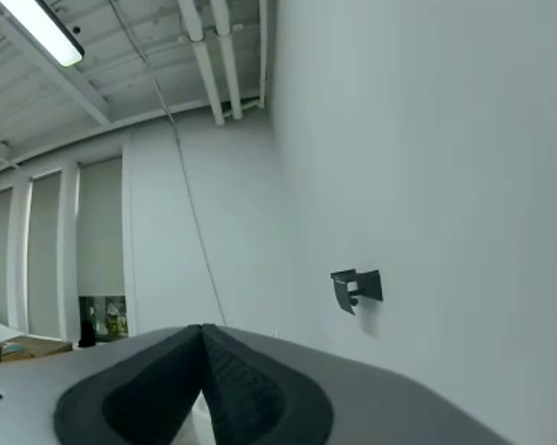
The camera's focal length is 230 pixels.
The point at (67, 35) or the point at (33, 216): which one is nearer the camera?
the point at (67, 35)
Using depth, how far is the point at (101, 190) from the point at (33, 216)?
about 1.1 meters
Could you estimate how far the point at (289, 248) is from the camera?
about 1.9 meters
How far into the scene is the point at (85, 246), counting from the camera?
about 1.9 meters
